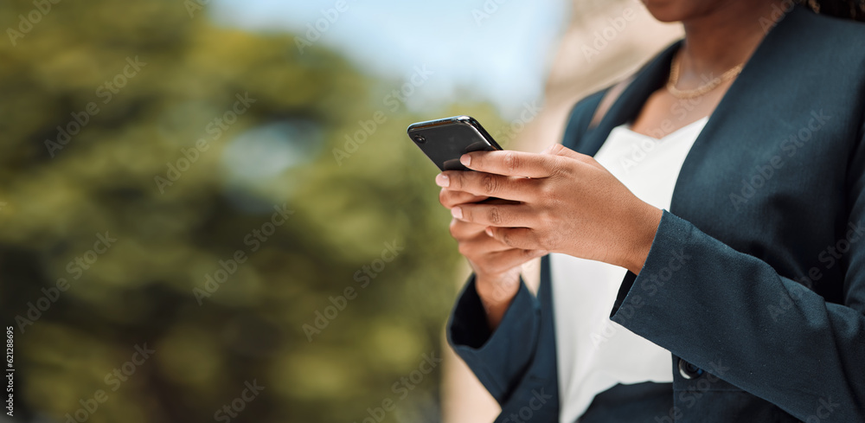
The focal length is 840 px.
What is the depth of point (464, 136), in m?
0.68
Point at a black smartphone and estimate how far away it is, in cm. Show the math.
Position in the image: (451, 140)
Endpoints: (408, 136), (501, 147)
Size in the image = √((501 − 408)² + (147 − 136)²) = 94 px
Real size ≈ 7.7 cm
Depth = focal length × real size ÷ size in the image = 840 × 7.7 ÷ 94 = 68.8 cm
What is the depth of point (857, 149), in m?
0.72
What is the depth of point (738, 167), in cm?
73.8
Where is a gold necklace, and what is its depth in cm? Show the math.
Position in the image: (699, 88)
Endpoints: (667, 84), (740, 73)
Size in the image = √((740 − 667)² + (84 − 73)²) = 74 px
Real size ≈ 8.0 cm
Depth = focal length × real size ÷ size in the image = 840 × 8.0 ÷ 74 = 90.8 cm
